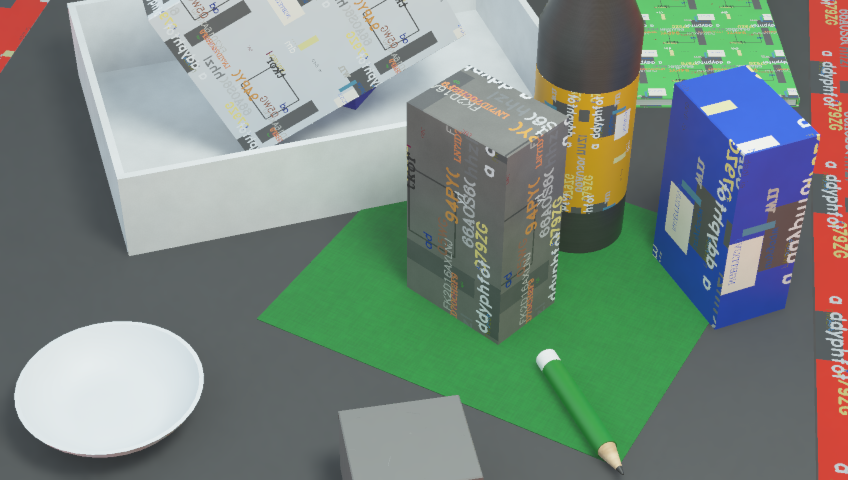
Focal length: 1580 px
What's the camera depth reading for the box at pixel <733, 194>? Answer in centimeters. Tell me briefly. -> It's 108.6 cm away.
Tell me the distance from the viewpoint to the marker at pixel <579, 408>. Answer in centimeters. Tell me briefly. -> It's 108.1 cm away.
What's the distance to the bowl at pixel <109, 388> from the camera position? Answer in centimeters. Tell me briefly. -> 110.9 cm.
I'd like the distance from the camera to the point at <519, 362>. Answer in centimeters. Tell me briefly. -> Its depth is about 113.6 cm.
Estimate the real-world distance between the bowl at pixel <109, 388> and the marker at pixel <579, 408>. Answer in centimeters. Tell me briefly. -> roughly 32.8 cm
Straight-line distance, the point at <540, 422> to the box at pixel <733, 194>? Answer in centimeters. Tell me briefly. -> Roughly 20.5 cm.
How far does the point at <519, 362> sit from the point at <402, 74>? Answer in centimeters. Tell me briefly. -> Straight line: 37.4 cm.
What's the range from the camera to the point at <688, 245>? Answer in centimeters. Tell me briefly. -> Close to 116.7 cm.
